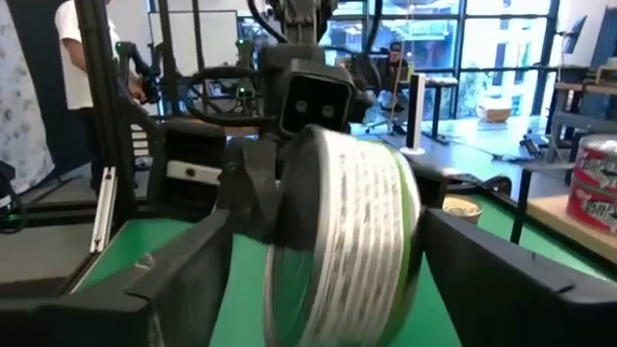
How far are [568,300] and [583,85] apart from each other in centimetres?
398.1

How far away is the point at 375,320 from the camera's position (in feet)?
0.333

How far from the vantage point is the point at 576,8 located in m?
3.860

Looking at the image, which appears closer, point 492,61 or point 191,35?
point 191,35

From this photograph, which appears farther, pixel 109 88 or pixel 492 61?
pixel 492 61

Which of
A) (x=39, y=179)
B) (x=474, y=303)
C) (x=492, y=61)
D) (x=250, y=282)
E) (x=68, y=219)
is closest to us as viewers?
(x=474, y=303)

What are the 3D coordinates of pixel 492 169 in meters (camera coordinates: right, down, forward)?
(1.747, -0.037, 3.338)

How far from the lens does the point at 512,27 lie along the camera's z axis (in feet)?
14.380

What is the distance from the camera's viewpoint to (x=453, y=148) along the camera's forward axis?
158.30 inches

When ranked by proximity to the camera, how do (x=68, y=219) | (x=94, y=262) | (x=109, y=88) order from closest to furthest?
(x=94, y=262) < (x=109, y=88) < (x=68, y=219)

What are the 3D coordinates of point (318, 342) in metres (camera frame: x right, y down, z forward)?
(0.003, 0.049, 0.103)

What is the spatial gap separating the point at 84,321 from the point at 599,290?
80 mm

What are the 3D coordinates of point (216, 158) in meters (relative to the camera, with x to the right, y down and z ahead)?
(-0.059, -0.009, 0.225)

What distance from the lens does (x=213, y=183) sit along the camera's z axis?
8.66 inches

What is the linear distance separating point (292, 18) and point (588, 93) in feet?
12.628

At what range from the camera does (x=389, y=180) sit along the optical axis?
0.109 m

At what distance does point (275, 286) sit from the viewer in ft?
0.427

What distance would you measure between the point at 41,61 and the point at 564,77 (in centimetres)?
490.9

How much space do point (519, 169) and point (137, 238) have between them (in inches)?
142.17

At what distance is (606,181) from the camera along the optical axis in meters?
0.272

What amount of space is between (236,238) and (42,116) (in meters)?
3.374

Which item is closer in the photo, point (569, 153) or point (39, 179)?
point (39, 179)

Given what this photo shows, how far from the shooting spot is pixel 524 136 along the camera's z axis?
3885 mm
